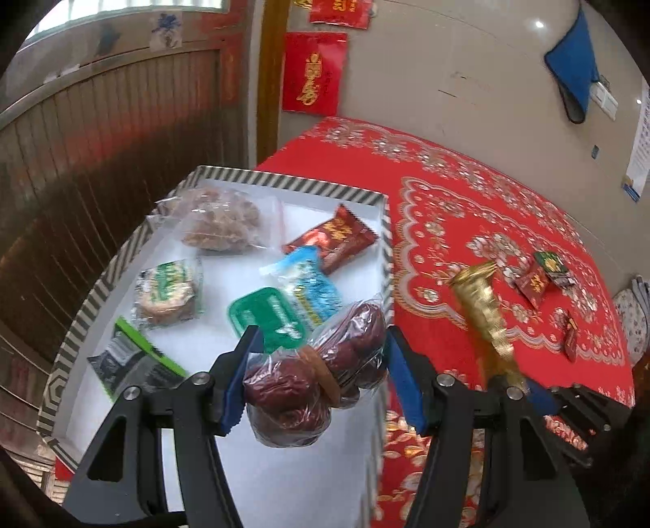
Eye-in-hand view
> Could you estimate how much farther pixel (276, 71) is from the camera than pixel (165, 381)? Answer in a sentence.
Taking pixel (165, 381) as the reference, pixel (276, 71) is farther away by 39.8cm.
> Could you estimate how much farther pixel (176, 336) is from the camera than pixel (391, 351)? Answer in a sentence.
Taking pixel (391, 351) as the reference, pixel (176, 336) is farther away by 5.9cm.
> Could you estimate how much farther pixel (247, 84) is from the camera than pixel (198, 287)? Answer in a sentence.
Taking pixel (198, 287) as the reference, pixel (247, 84) is farther away by 32.8cm.
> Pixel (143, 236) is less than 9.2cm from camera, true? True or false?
false
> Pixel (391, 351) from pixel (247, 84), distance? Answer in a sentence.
Pixel (247, 84) lies at a distance from pixel (391, 351) of about 69.0cm.
